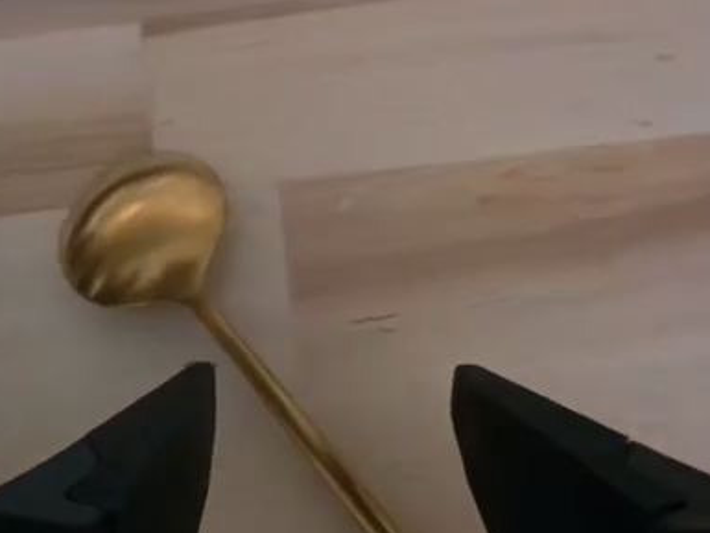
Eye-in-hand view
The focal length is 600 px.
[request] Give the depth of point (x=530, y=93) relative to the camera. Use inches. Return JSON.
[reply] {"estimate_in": 5.7}
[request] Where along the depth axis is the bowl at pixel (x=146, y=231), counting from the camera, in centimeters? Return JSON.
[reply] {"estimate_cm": 11.7}
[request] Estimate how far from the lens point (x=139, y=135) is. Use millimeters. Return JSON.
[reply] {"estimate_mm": 131}
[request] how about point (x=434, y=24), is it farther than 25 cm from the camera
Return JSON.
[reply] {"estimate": false}
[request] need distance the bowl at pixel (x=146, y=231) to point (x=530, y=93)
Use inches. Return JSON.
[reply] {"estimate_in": 3.6}
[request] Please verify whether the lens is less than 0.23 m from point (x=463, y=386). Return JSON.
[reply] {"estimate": true}
